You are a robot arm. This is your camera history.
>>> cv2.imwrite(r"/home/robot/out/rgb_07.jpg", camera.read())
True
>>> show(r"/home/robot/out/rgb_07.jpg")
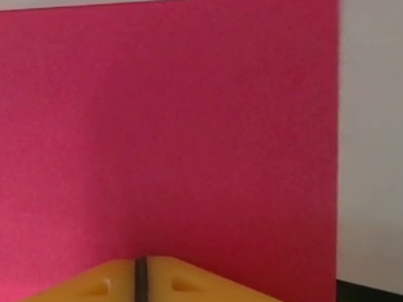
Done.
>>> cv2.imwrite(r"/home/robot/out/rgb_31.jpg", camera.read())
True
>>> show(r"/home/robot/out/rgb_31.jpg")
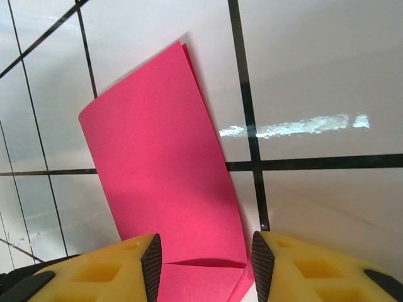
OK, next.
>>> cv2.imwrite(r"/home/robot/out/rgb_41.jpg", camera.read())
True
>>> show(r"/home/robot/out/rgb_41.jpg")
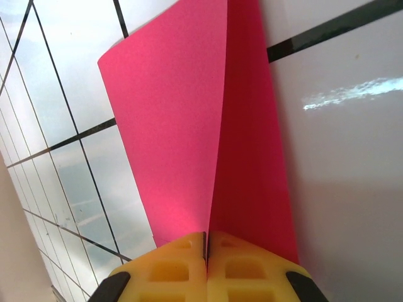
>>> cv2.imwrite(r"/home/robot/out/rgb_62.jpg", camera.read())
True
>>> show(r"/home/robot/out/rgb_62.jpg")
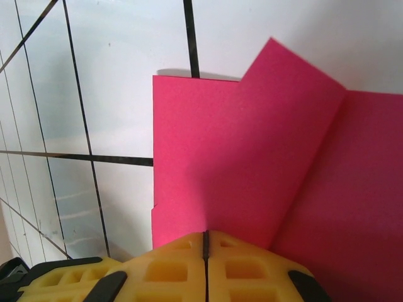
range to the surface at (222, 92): 77 millimeters.
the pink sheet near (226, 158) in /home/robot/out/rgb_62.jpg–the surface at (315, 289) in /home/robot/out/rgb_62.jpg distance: 42 millimeters.
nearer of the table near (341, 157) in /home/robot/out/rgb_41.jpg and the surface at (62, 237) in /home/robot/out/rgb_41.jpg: The table near (341, 157) in /home/robot/out/rgb_41.jpg.
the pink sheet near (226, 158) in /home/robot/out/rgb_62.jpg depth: 80 millimeters.
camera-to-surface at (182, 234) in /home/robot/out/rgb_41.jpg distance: 120 millimeters.
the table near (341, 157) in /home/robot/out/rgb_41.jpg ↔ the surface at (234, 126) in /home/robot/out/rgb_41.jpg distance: 32 millimeters.
